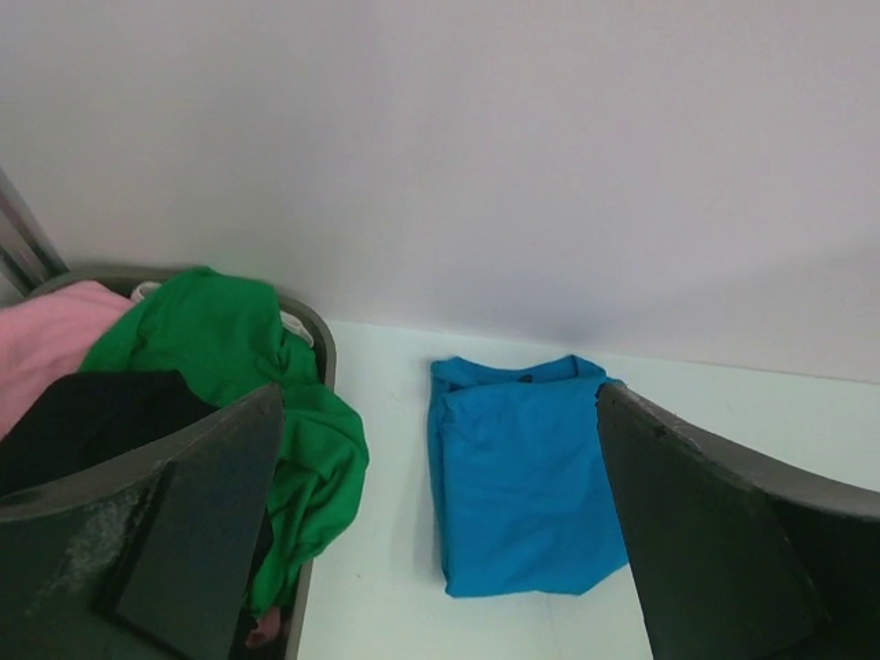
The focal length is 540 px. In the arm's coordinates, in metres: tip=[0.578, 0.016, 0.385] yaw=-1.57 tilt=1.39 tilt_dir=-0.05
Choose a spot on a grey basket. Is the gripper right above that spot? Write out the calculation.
Grey basket: pixel (321, 344)
Spot straight below the gripper: (343, 554)
Gap right in the picture ≈ -0.038 m
Gap up in the picture ≈ 0.168 m
Picture right, in the arm's axes = (cos(yaw), sin(yaw)) = (cos(-1.57), sin(-1.57)) = (0.001, -1.000)
Picture up, in the arm's axes = (-sin(yaw), cos(yaw)) = (1.000, 0.001)
Move = gap right * picture right + gap up * picture up = -0.038 * (0.001, -1.000) + 0.168 * (1.000, 0.001) = (0.168, 0.038) m
Goal = tip + move = (0.578, 0.016) + (0.168, 0.038) = (0.746, 0.054) m
Distance to move = sqrt(0.168^2 + 0.038^2) = 0.172 m
Lined up (within 0.02 m)? 0.172 >= 0.02, so no
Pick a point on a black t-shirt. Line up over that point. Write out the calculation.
Black t-shirt: pixel (96, 413)
Spot straight below the gripper: (343, 554)
Gap right in the picture ≈ -0.166 m
Gap up in the picture ≈ 0.060 m
Picture right, in the arm's axes = (cos(yaw), sin(yaw)) = (cos(-1.57), sin(-1.57)) = (0.001, -1.000)
Picture up, in the arm's axes = (-sin(yaw), cos(yaw)) = (1.000, 0.001)
Move = gap right * picture right + gap up * picture up = -0.166 * (0.001, -1.000) + 0.060 * (1.000, 0.001) = (0.060, 0.166) m
Goal = tip + move = (0.578, 0.016) + (0.060, 0.166) = (0.638, 0.182) m
Distance to move = sqrt(0.060^2 + 0.166^2) = 0.177 m
Already lined up (within 0.02 m)? 0.177 >= 0.02, so no
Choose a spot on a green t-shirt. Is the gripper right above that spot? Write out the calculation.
Green t-shirt: pixel (220, 337)
Spot straight below the gripper: (343, 554)
Gap right in the picture ≈ -0.123 m
Gap up in the picture ≈ 0.166 m
Picture right, in the arm's axes = (cos(yaw), sin(yaw)) = (cos(-1.57), sin(-1.57)) = (0.001, -1.000)
Picture up, in the arm's axes = (-sin(yaw), cos(yaw)) = (1.000, 0.001)
Move = gap right * picture right + gap up * picture up = -0.123 * (0.001, -1.000) + 0.166 * (1.000, 0.001) = (0.166, 0.123) m
Goal = tip + move = (0.578, 0.016) + (0.166, 0.123) = (0.744, 0.139) m
Distance to move = sqrt(0.166^2 + 0.123^2) = 0.207 m
Lined up (within 0.02 m)? 0.207 >= 0.02, so no
